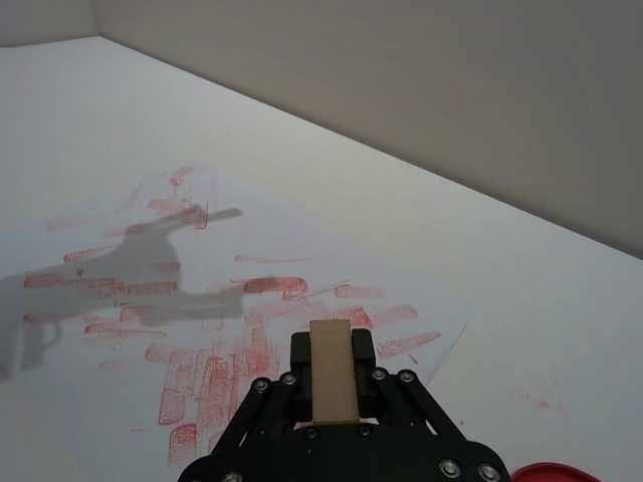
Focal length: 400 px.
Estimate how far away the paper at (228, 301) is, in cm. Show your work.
Actual span ≈ 21.8 cm
Opposite edges: (16, 383), (361, 250)
Span in pixels = sqrt((361 - 16)^2 + (383 - 250)^2) = 370 px
Distance = focal length * actual span / span in pixels = 400 * 21.8 / 370 = 23.6 cm
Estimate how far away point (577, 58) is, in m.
0.297
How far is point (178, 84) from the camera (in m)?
0.534
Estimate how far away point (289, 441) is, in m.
0.106
